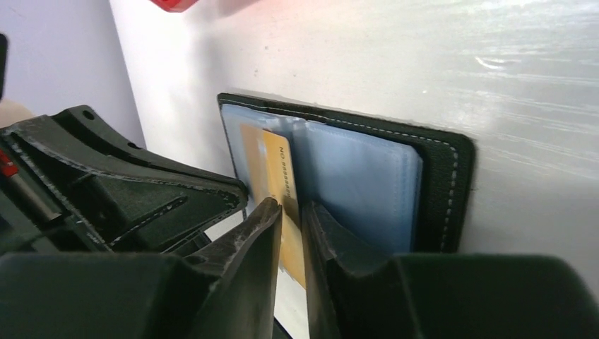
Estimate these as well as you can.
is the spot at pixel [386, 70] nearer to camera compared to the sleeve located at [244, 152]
yep
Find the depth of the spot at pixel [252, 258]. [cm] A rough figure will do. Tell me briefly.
Along the camera's viewing axis, the spot at pixel [252, 258] is 8 cm out.
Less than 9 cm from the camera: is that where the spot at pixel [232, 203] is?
nope
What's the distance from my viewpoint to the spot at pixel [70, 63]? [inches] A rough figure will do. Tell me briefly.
Relative to the camera, the spot at pixel [70, 63] sits at a depth of 20 in.
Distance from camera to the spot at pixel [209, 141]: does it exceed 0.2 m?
yep
